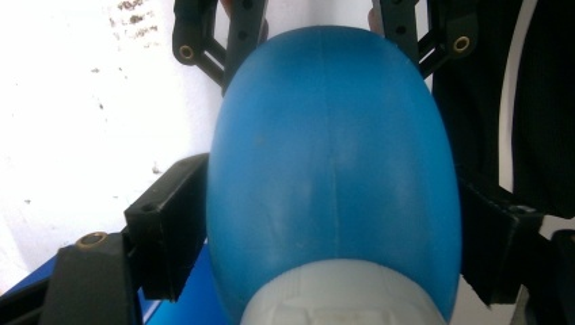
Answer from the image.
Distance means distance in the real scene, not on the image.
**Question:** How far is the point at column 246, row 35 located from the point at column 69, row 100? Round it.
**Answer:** 26 cm

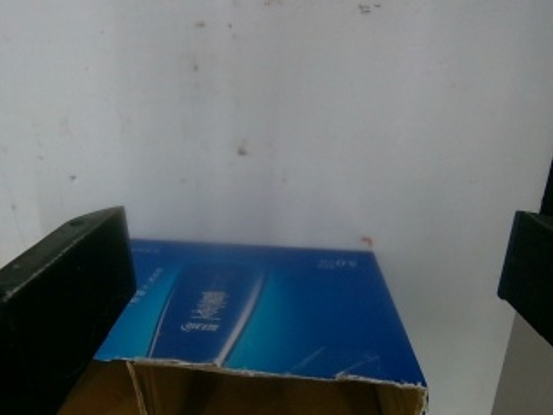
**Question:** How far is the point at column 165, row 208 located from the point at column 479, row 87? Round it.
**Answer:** 28 cm

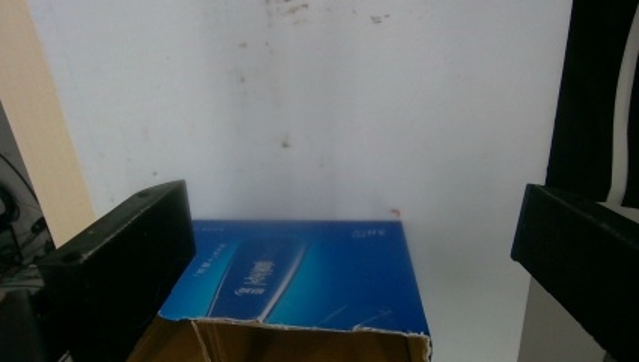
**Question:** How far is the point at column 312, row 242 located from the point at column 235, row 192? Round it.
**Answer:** 11 cm

